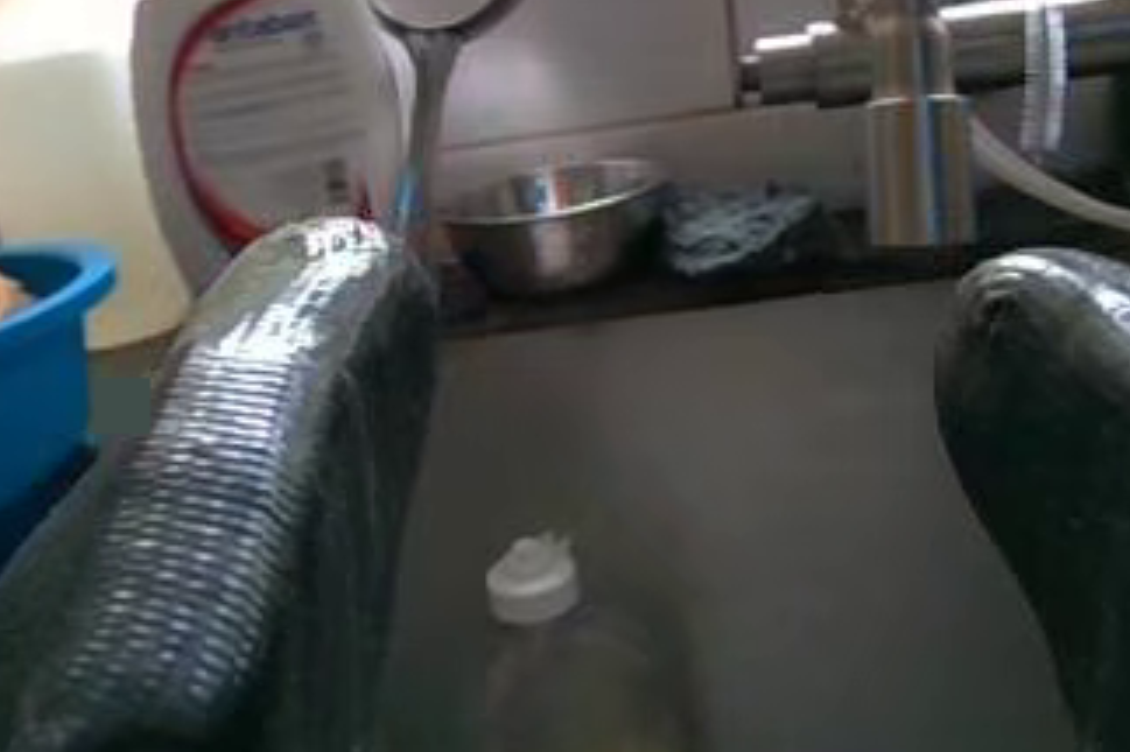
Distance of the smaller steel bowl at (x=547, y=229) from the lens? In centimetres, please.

49.5cm

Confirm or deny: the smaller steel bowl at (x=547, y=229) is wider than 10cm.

No

